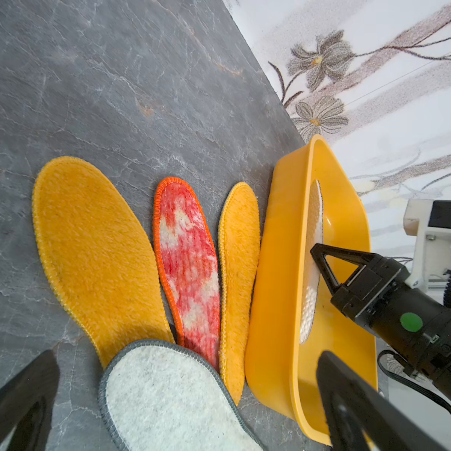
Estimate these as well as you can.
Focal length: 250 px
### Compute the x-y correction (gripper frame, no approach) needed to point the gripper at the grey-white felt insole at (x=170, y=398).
Shift 0.015 m left and 0.109 m down.

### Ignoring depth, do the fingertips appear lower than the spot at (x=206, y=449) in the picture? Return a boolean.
False.

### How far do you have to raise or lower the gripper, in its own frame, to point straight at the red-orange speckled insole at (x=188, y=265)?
It's 0.056 m down.

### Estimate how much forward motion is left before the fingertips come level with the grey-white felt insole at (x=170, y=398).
0.052 m or so.

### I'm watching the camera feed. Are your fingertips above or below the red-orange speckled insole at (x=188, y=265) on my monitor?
The fingertips appear below the red-orange speckled insole at (x=188, y=265) in the picture.

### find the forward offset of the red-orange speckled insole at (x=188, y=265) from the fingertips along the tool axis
0.135 m forward.

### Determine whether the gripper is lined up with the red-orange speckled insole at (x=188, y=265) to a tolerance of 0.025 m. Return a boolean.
false

